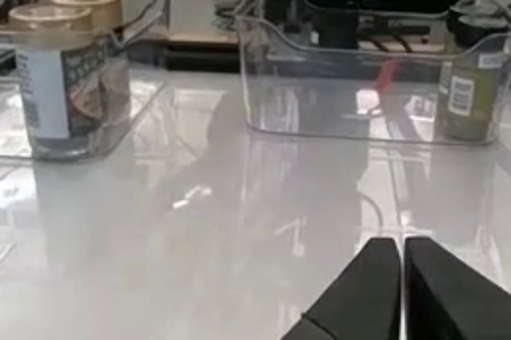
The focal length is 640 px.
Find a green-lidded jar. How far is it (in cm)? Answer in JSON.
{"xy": [470, 79], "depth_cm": 56.2}
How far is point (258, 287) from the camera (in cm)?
37.4
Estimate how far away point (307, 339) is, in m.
0.069
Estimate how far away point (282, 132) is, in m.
0.585
